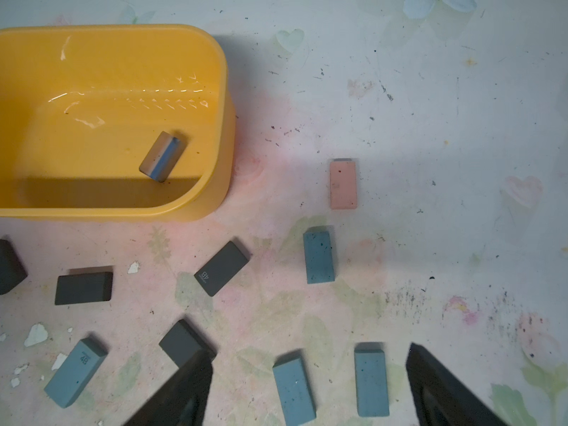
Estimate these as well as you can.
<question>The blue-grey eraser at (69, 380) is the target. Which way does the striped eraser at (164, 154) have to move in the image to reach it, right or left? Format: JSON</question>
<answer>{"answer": "left"}</answer>
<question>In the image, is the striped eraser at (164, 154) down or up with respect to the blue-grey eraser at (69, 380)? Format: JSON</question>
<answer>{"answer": "up"}</answer>
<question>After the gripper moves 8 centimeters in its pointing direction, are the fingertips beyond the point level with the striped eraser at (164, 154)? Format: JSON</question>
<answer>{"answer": false}</answer>
